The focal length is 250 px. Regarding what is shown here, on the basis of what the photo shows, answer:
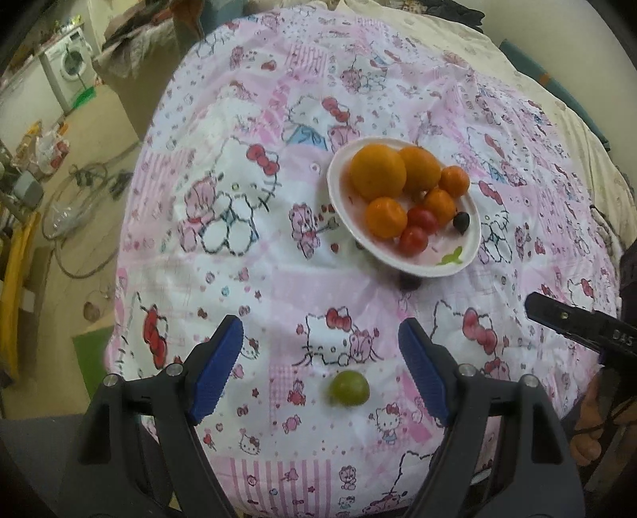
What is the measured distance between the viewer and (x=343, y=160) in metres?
0.263

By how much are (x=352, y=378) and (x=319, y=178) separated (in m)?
0.200

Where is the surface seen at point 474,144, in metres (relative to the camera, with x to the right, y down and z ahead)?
(0.283, -0.204, 0.352)

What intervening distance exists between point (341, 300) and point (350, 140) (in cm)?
20.8

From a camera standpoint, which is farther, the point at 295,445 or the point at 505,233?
the point at 505,233

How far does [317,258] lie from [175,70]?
0.356 m

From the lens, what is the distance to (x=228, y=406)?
0.155 meters

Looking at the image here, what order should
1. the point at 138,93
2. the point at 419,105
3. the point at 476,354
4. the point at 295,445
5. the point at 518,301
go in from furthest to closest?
the point at 138,93 → the point at 419,105 → the point at 518,301 → the point at 476,354 → the point at 295,445

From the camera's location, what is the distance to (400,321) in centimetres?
22.0

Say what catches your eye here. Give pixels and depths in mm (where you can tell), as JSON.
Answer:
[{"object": "white plate", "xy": [402, 261]}, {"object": "printed cloth", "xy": [223, 223], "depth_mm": 213}, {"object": "green fruit", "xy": [349, 387], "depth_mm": 166}]

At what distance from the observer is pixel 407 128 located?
320 mm

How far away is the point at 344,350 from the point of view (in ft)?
0.647

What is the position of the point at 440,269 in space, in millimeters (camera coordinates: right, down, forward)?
(119, 14, 223)

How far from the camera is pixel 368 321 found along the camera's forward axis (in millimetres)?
214

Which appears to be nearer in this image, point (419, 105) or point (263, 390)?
point (263, 390)

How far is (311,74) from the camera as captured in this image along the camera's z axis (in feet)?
1.164

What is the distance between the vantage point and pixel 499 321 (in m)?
0.220

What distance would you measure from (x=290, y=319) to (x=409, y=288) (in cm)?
12.3
